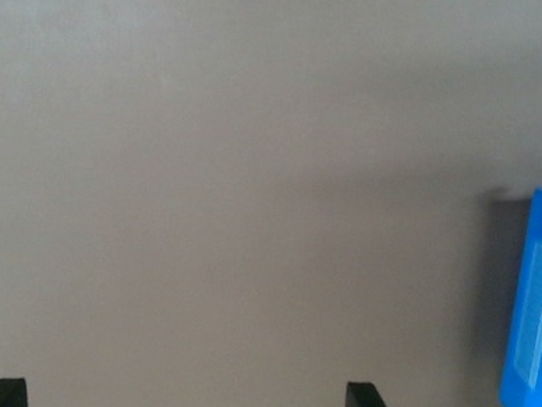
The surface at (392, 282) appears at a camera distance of 588 millimeters.
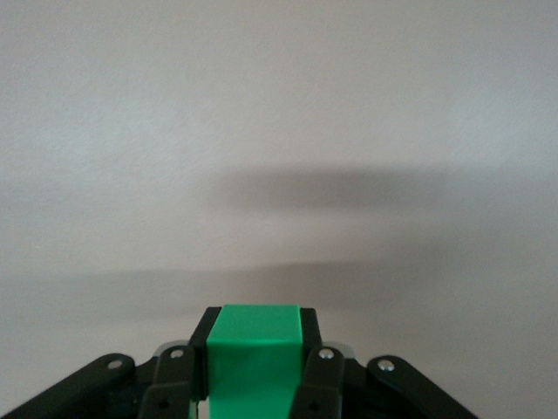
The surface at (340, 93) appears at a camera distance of 219 millimeters.
